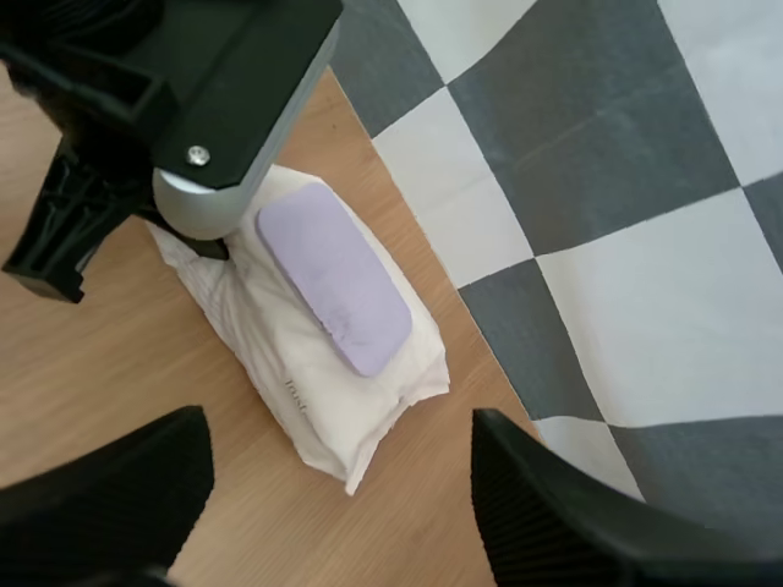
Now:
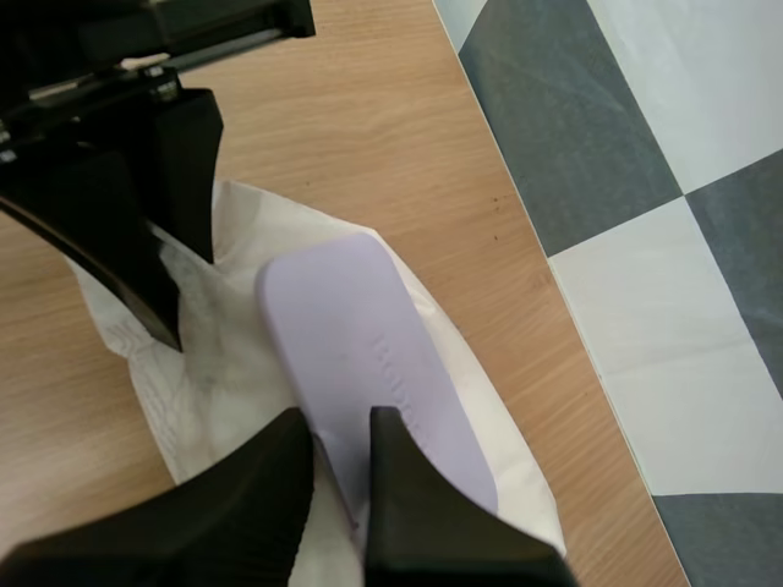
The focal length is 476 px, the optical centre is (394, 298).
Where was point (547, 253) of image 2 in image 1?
[370, 136]
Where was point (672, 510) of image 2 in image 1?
[468, 294]
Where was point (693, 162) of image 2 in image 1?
[446, 59]
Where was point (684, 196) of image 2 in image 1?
[445, 86]
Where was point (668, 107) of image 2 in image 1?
[428, 25]
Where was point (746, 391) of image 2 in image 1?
[493, 205]
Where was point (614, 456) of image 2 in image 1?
[430, 266]
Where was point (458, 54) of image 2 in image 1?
out of view
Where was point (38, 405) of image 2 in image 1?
hidden
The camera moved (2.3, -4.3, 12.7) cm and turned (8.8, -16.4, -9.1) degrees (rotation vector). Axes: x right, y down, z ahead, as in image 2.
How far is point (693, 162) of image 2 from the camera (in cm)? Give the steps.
Match in image 1: (446, 59)
Lens distortion: small
Without the rotation = (446, 59) rotated by (-8.8, 16.4, 9.1) degrees = (618, 151)
Parallax in x = 618 − 693 = -75 px
Pixels from centre = 618 − 394 = 224 px
Depth = (focal length × move right − pixels from centre × move ahead) / parallax = (476 × 2.3 − 224 × 12.7) / (-75) = (1094.8 − 2844.8) / (-75) = -1750 / (-75) = 23.3 cm
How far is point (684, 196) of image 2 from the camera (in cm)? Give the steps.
Match in image 1: (445, 86)
Lens distortion: small
Without the rotation = (445, 86) rotated by (-8.8, 16.4, 9.1) degrees = (613, 177)
Parallax in x = 613 − 684 = -71 px
Pixels from centre = 613 − 394 = 219 px
Depth = (focal length × move right − pixels from centre × move ahead) / parallax = (476 × 2.3 − 219 × 12.7) / (-71) = (1094.8 − 2781.3) / (-71) = -1686.5 / (-71) = 23.8 cm
